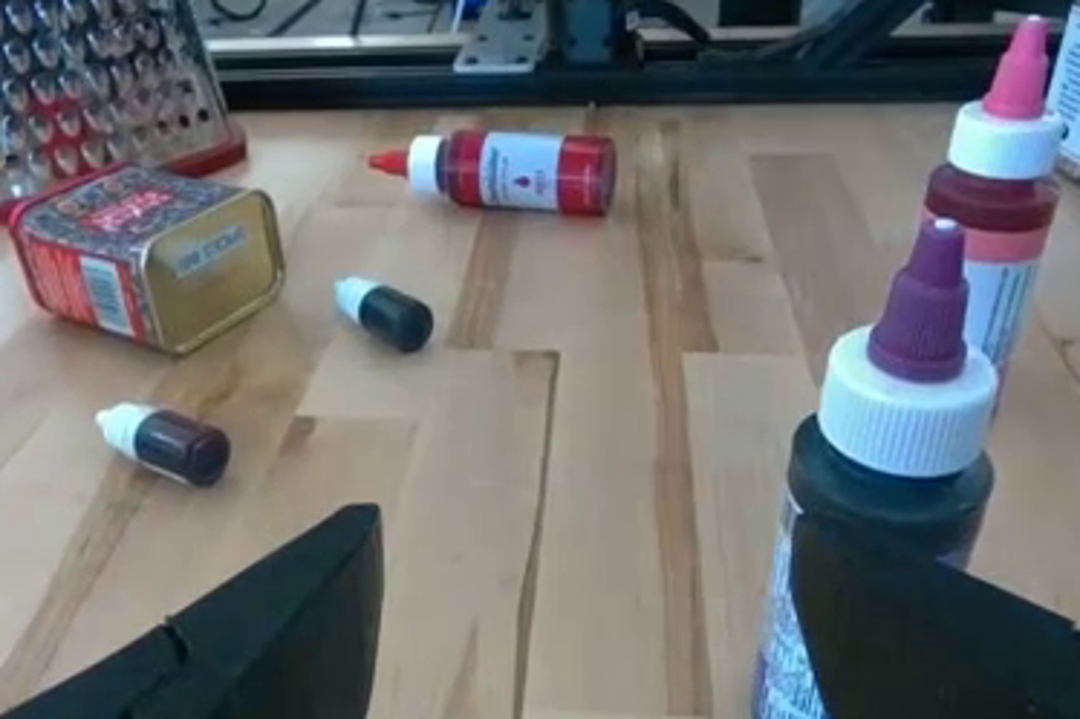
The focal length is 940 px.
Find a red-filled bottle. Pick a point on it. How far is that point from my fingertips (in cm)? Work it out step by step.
Where the fingertips would meet: pixel (592, 547), depth ≈ 11.0 cm
Red-filled bottle: pixel (994, 189), depth ≈ 25.7 cm
Ahead = object depth - fingertip depth = 25.7 - 11.0 = 14.7 cm
Right of the fingertips ≈ 12.5 cm
Down from the fingertips ≈ -7.3 cm
Straight-line distance = √(ahead² + right² + down²) = √(14.7² + 12.5² + (-7.3)²) = 20.6 cm
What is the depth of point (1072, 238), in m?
0.40
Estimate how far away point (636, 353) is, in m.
0.34
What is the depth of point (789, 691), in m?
0.19
